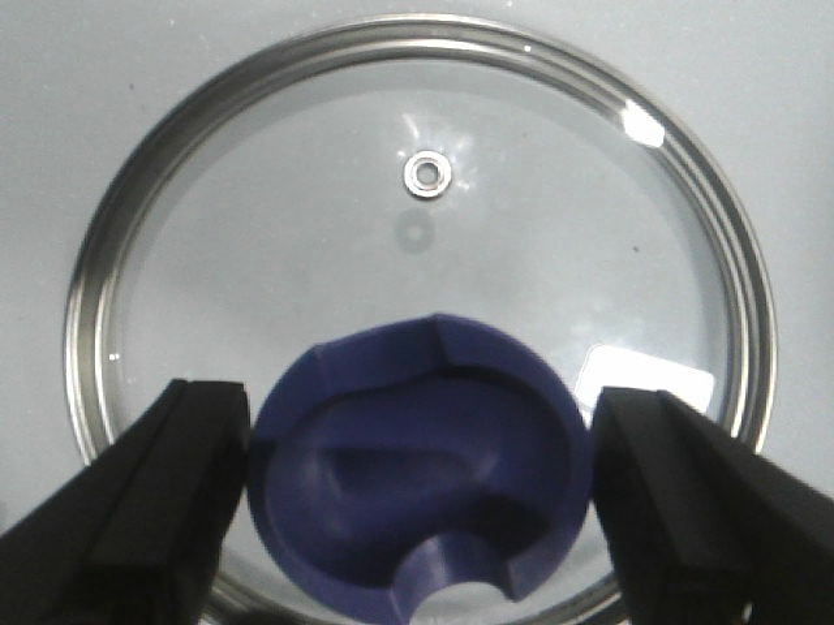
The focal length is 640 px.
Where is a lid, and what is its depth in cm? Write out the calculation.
Pixel: (383, 169)
Opposite edges: (86, 239), (747, 225)
Apparent span = √((747 − 86)² + (239 − 225)²) = 661 px
Physical span ≈ 16.3 cm
Depth = focal length × physical span / apparent span = 640 × 16.3 / 661 = 15.8 cm
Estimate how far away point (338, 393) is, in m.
0.11
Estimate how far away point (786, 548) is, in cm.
7.0
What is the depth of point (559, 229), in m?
0.16
